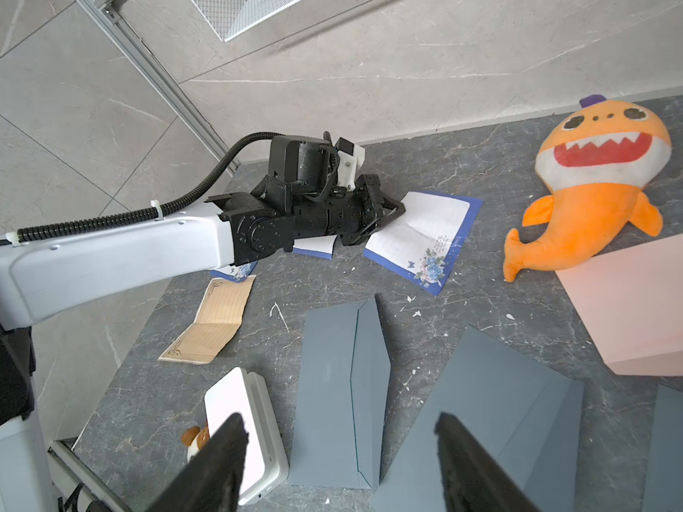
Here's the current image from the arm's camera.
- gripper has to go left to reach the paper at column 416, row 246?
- No.
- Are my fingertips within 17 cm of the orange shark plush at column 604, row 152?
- No.
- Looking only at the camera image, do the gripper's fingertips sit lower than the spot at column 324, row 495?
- No.
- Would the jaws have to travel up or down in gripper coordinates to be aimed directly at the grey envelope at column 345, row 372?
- Down.
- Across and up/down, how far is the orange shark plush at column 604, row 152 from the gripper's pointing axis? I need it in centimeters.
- Right 27.7 cm; up 3.6 cm.
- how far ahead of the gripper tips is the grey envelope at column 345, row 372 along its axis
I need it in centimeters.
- 24.0 cm.
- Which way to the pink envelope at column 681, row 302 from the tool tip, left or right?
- Right.
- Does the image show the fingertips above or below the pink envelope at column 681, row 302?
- Below.
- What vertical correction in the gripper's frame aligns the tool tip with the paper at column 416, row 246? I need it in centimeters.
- Down 11.0 cm.
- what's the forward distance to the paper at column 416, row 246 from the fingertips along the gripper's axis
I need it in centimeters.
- 36.4 cm.
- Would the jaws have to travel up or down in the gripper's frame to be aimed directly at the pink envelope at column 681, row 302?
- Down.
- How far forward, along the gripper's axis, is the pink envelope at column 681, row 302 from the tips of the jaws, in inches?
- 7.5 in.
